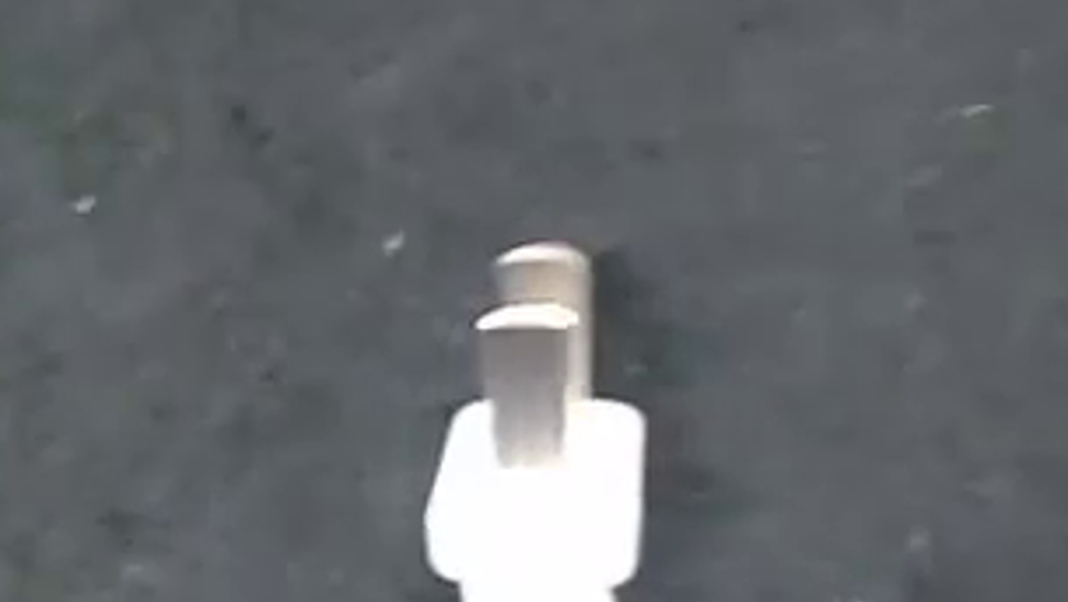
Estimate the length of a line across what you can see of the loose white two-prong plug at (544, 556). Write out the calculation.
Actual size ~ 1.6 cm
Edge pixels: (425, 542), (637, 567)
Size in the image = sqrt((637 - 425)**2 + (567 - 542)**2) = 213 px
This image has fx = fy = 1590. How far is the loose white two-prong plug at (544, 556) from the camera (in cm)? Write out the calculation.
Distance = focal length * actual size / size in the image = 1590 * 1.6 / 213 = 11.9 cm
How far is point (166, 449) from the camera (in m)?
0.128
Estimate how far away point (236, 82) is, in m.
0.120
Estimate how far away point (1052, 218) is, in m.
0.133
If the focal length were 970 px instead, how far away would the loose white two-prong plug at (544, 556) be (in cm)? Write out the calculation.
Distance = focal length * actual size / size in the image = 970 * 1.6 / 213 = 7.3 cm
